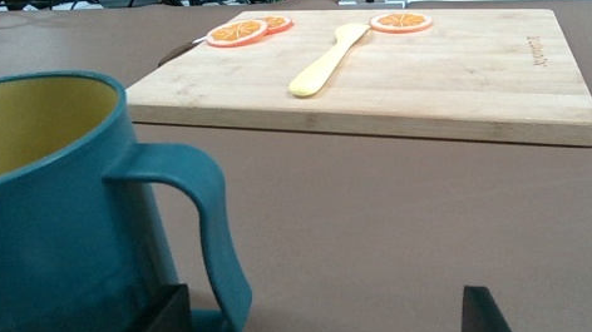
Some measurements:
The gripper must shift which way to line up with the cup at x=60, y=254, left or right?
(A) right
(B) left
B
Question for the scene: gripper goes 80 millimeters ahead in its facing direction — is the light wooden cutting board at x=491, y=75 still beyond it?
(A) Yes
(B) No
A
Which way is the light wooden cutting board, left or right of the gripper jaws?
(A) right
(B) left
A
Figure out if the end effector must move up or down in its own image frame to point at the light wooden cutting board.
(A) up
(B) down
A
